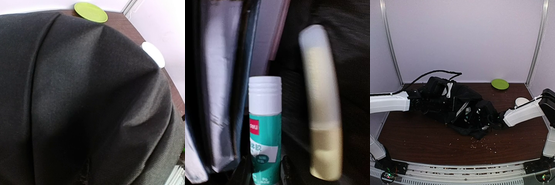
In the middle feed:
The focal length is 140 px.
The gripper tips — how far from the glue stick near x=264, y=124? I estimate 3.8cm.
